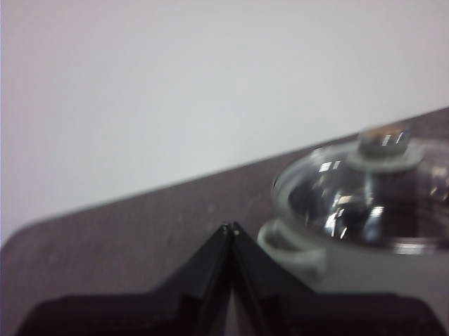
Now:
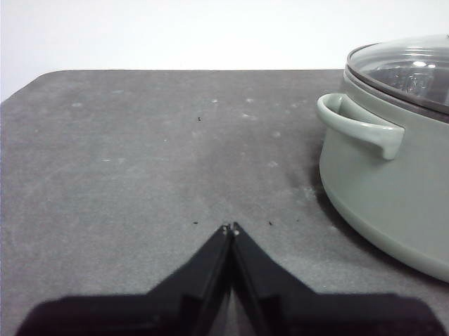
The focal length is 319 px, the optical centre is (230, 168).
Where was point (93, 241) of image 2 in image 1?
out of view
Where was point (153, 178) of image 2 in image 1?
hidden
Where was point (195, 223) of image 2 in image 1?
out of view
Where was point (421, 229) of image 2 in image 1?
hidden
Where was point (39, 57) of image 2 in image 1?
[7, 219]
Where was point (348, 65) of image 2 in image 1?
[274, 195]
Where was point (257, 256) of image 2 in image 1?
on the gripper
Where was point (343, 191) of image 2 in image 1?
hidden
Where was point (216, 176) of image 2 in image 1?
hidden
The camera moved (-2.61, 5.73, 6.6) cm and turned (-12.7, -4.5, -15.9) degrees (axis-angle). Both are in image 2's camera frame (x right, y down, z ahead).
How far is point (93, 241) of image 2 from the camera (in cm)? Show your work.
Same point in image 1: out of view, so can't triangulate
Estimated depth ~ 28.2 cm
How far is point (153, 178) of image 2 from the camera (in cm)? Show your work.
Same point in image 1: hidden, so can't triangulate
Estimated depth ~ 36.6 cm
